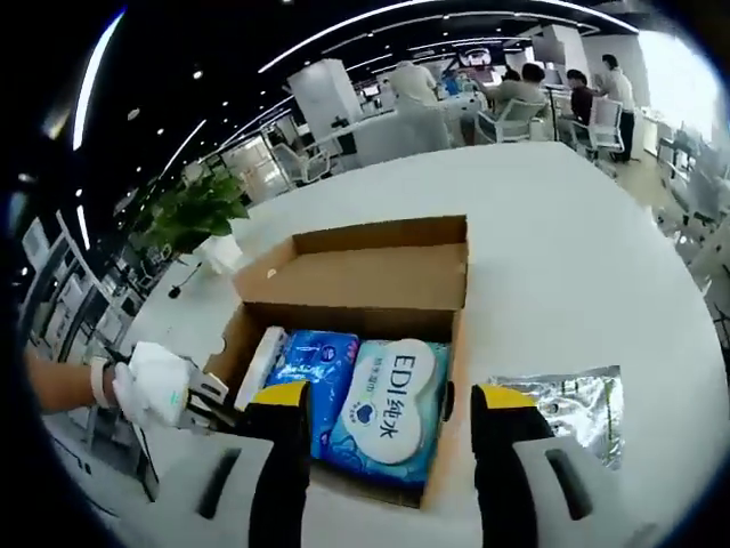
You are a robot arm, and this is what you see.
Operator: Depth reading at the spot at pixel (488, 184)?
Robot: 51.5 centimeters.
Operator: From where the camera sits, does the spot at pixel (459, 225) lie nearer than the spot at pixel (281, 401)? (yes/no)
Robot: No.
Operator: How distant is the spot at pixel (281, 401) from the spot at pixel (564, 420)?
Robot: 20.0 centimeters.
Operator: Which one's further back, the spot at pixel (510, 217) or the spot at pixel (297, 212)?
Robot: The spot at pixel (297, 212).
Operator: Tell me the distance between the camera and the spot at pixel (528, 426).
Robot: 6.4 centimeters.
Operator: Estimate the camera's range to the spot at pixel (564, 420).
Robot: 12.3 centimeters.
